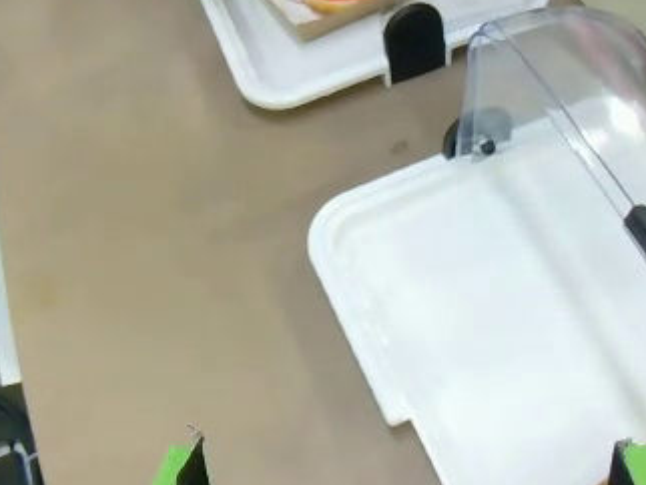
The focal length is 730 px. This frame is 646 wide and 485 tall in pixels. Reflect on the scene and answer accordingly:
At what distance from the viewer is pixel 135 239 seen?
591mm

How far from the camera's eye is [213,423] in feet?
1.65

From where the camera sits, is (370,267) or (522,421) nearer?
(522,421)

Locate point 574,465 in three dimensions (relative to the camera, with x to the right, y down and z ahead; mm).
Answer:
(166, 150, 448)

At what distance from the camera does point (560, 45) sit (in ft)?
1.31

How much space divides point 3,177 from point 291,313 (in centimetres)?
32.6

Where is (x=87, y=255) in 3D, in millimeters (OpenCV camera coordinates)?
(-198, 10, 590)

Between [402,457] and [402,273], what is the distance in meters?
0.14

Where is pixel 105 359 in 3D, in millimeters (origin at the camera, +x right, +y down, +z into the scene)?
(-169, 89, 540)

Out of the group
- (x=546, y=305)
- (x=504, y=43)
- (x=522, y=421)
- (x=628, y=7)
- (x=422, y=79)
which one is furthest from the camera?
(x=628, y=7)

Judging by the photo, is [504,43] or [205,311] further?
[205,311]

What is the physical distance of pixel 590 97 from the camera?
373 mm

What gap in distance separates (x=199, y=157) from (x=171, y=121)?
5.5cm

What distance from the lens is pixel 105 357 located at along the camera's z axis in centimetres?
54.1

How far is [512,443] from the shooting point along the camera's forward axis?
0.46 m

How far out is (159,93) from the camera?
0.67 m

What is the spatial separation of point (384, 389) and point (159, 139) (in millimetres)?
316

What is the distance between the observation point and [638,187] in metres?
0.34

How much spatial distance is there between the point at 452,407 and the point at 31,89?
52.4cm

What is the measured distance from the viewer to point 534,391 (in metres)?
0.48

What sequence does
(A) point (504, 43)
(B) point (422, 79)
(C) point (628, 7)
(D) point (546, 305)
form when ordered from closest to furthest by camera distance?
(A) point (504, 43) → (D) point (546, 305) → (B) point (422, 79) → (C) point (628, 7)

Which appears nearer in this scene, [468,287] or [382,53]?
[468,287]

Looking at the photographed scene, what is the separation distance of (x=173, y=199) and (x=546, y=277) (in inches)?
12.21
